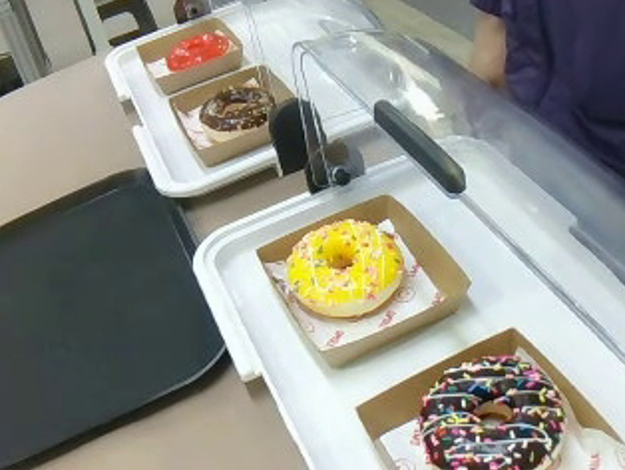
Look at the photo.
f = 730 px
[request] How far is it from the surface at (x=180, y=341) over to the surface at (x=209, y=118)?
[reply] ~35.4 cm
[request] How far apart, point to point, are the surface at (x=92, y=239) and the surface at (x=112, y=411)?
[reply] ~27.0 cm
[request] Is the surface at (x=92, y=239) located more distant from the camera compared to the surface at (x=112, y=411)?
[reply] yes
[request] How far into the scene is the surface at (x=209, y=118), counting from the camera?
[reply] ~88.2 cm
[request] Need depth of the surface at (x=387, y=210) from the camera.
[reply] ~63.3 cm
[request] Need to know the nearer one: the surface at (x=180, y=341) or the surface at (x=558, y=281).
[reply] the surface at (x=558, y=281)
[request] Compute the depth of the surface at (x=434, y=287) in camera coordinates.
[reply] ~55.4 cm
